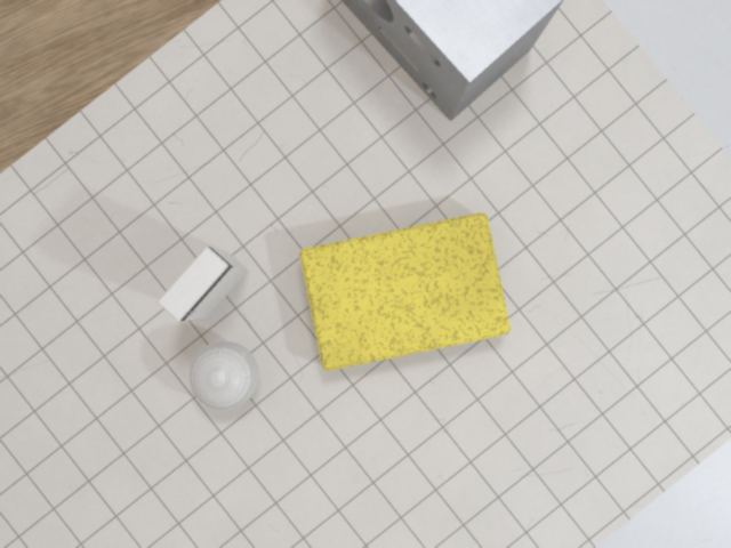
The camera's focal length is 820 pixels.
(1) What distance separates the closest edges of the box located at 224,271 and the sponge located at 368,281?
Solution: about 33 millimeters
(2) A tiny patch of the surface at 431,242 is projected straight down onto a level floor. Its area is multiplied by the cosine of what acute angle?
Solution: about 0°
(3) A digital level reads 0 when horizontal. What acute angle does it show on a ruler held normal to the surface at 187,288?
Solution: about 90°
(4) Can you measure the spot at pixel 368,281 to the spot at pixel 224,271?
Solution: about 88 millimeters
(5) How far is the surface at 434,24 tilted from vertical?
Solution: about 90°
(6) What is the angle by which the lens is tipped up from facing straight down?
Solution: about 1°
